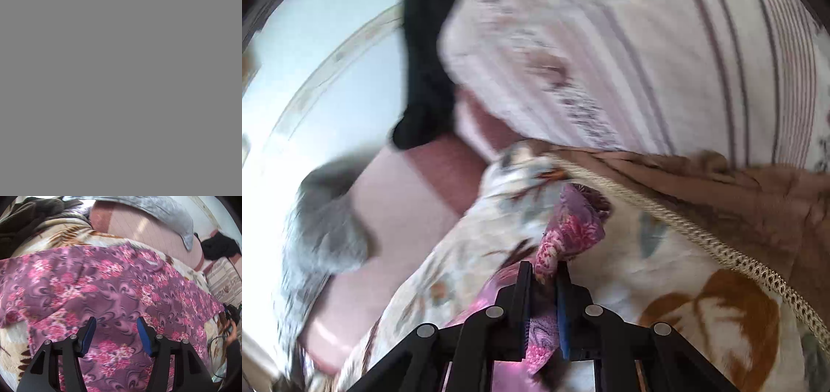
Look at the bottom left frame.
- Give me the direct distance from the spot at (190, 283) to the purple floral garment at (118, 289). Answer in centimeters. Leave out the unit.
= 32.2
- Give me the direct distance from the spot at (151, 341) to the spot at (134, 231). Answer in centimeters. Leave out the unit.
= 43.2
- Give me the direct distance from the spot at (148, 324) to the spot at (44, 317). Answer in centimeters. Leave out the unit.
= 17.2
